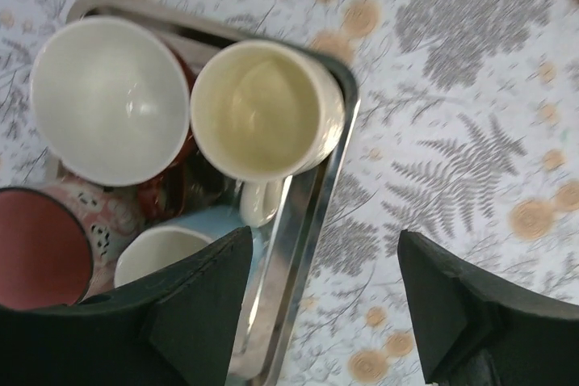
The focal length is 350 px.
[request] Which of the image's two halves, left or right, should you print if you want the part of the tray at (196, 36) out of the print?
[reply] right
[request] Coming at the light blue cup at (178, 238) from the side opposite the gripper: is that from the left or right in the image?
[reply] left
